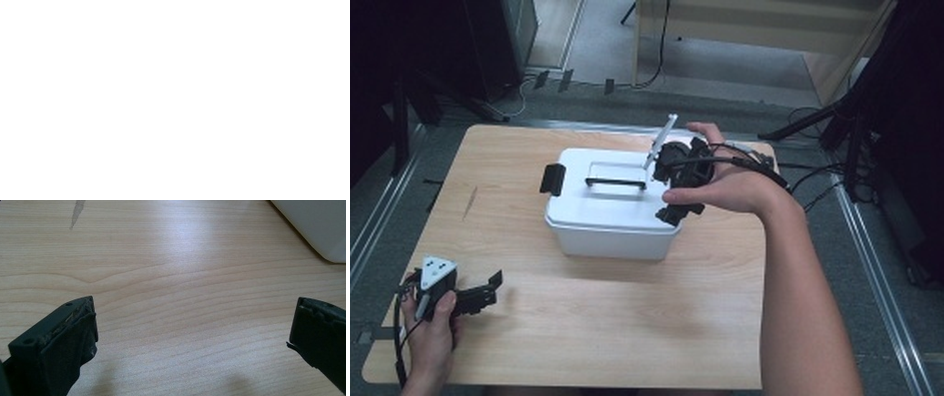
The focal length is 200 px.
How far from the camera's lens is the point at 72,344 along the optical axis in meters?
0.069

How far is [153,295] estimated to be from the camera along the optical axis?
5.53 inches

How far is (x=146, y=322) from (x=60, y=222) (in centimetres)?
13.3

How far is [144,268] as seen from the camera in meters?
0.155

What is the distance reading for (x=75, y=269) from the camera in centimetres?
14.8

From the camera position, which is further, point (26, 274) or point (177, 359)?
point (26, 274)

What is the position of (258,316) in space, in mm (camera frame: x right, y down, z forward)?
(60, 13, 139)

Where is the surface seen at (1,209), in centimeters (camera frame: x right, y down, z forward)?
(-15.9, -8.2, 18.3)

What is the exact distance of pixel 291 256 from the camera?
0.184 meters

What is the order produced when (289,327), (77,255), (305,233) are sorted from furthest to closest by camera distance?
(305,233), (77,255), (289,327)

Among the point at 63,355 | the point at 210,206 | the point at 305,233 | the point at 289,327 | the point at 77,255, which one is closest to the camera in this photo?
the point at 63,355

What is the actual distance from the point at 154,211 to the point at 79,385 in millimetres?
175

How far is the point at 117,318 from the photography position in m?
0.126

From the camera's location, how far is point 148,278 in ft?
0.491

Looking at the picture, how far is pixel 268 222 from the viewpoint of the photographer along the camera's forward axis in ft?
0.716

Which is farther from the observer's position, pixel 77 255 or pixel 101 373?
pixel 77 255

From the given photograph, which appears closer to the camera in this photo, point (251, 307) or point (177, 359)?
point (177, 359)

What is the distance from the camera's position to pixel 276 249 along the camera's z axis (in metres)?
0.188

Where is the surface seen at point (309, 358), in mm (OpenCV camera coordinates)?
(56, 25, 80)

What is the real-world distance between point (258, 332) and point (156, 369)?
0.233 feet

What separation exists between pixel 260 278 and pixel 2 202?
25.0 cm

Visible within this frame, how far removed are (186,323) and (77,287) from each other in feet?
0.263
